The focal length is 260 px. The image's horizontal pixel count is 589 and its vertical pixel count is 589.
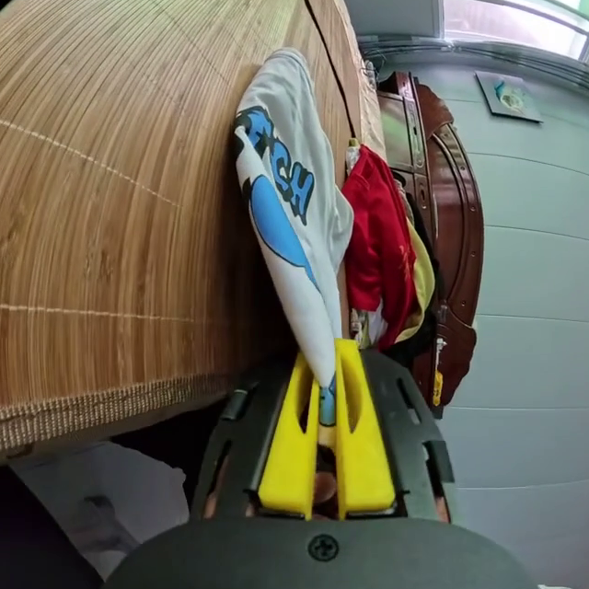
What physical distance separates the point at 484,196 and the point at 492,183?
152 millimetres

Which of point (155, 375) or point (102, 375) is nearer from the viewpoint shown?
point (102, 375)

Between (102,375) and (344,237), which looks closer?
(102,375)

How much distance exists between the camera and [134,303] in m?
0.14

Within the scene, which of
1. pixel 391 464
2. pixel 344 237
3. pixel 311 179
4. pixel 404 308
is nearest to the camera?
pixel 391 464

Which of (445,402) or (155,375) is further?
(445,402)

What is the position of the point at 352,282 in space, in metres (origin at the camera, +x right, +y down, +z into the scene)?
(0.163, -0.035, 0.735)

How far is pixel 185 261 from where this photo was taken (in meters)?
0.18

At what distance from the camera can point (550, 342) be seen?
4.088 feet

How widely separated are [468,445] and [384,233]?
174.9cm

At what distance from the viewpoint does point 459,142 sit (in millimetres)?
1642

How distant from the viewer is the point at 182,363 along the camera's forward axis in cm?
16.9

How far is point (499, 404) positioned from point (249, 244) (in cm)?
200.4

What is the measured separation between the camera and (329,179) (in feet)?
1.38

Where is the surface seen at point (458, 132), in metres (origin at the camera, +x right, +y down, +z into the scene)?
(1.304, -1.447, 1.723)

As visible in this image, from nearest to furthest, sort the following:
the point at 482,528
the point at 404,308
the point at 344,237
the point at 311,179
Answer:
the point at 311,179 < the point at 344,237 < the point at 404,308 < the point at 482,528

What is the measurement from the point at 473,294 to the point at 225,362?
1781 millimetres

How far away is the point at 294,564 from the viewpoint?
34 mm

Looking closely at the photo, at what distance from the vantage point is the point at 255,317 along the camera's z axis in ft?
0.87

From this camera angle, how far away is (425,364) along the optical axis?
4.482ft

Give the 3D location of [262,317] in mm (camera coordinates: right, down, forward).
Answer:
(-34, 25, 280)

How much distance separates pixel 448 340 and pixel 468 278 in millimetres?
446

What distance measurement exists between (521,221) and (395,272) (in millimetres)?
1602
